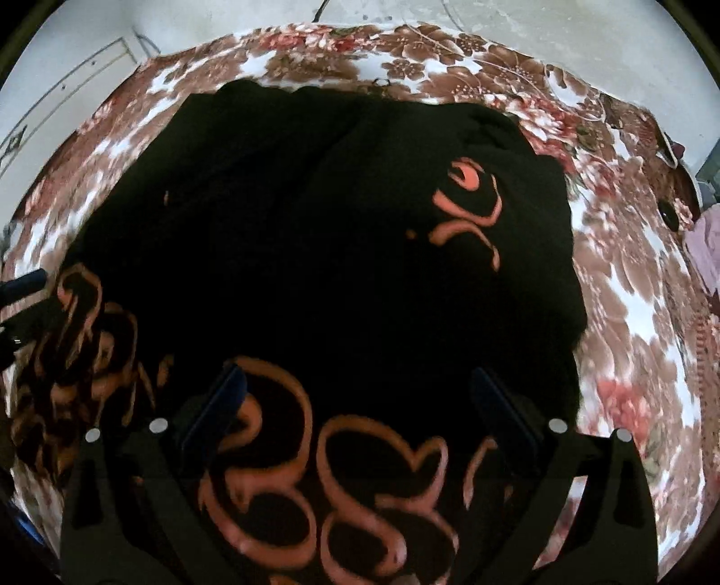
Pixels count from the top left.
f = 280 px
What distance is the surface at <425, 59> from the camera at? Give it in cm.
The camera is 41.8cm from the surface at <425, 59>.

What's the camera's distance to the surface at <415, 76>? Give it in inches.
Depth: 16.1in.

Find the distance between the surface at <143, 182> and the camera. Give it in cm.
Roughly 25.7cm from the viewpoint.

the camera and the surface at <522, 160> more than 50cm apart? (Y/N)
N.

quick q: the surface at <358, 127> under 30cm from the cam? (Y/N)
Y.

